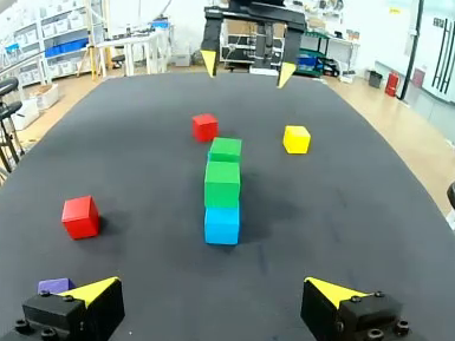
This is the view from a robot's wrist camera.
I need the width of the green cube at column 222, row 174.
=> Around 2.9 centimeters
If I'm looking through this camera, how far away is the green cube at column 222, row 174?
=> Around 21.5 centimeters
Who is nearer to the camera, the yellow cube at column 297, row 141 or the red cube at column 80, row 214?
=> The red cube
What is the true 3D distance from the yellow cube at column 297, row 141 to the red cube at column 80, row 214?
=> Around 29.2 centimeters
